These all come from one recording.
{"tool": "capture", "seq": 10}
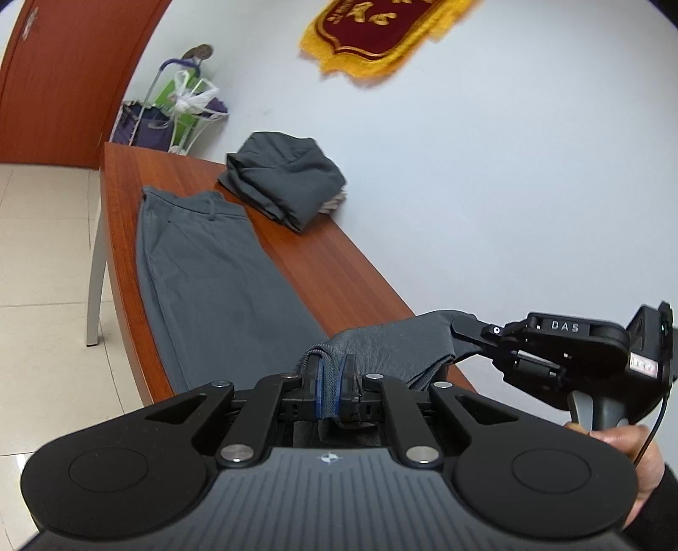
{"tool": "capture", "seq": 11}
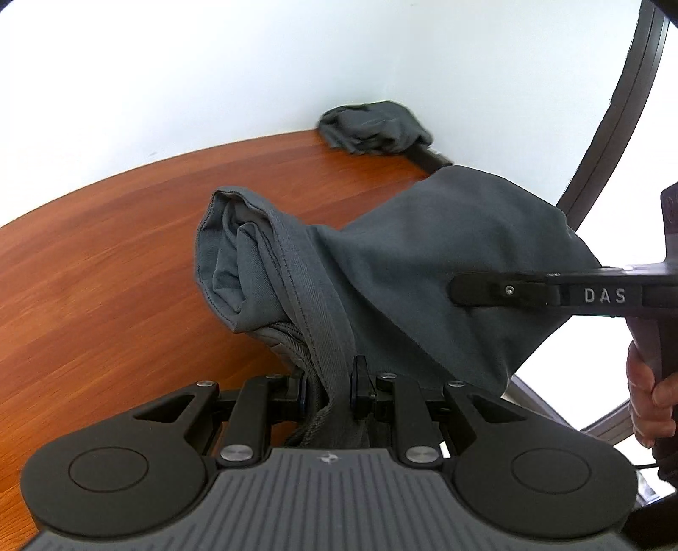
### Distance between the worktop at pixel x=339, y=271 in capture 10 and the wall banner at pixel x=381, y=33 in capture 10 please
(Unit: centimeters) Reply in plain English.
The distance separating the worktop at pixel x=339, y=271 in capture 10 and the wall banner at pixel x=381, y=33 in capture 10 is roughly 84.1 cm.

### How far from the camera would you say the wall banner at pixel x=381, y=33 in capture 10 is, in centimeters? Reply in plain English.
Relative to the camera, the wall banner at pixel x=381, y=33 in capture 10 sits at a depth of 80.7 cm.

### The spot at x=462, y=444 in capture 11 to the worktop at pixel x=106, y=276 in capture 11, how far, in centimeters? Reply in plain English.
The spot at x=462, y=444 in capture 11 and the worktop at pixel x=106, y=276 in capture 11 sit about 48.0 cm from each other.

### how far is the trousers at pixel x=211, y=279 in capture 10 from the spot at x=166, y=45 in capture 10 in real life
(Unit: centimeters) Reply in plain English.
The straight-line distance between the spot at x=166, y=45 in capture 10 and the trousers at pixel x=211, y=279 in capture 10 is 187.1 cm.

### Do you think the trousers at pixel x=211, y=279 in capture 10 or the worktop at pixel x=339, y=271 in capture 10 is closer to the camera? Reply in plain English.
Depth-wise, of the trousers at pixel x=211, y=279 in capture 10 and the worktop at pixel x=339, y=271 in capture 10, the nearer is the trousers.

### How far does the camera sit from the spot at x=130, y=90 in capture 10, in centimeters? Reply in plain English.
The distance from the camera to the spot at x=130, y=90 in capture 10 is 138.8 cm.

